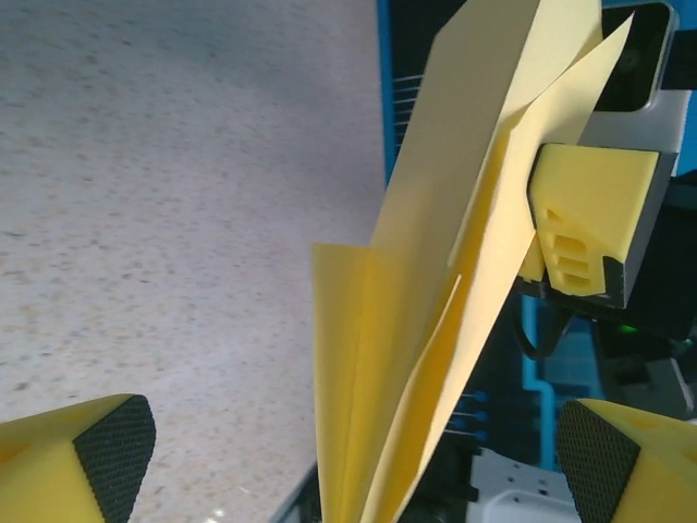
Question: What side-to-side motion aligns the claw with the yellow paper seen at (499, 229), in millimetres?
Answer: Right by 38 millimetres.

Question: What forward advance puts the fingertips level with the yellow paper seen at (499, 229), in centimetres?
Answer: 3.7 centimetres.

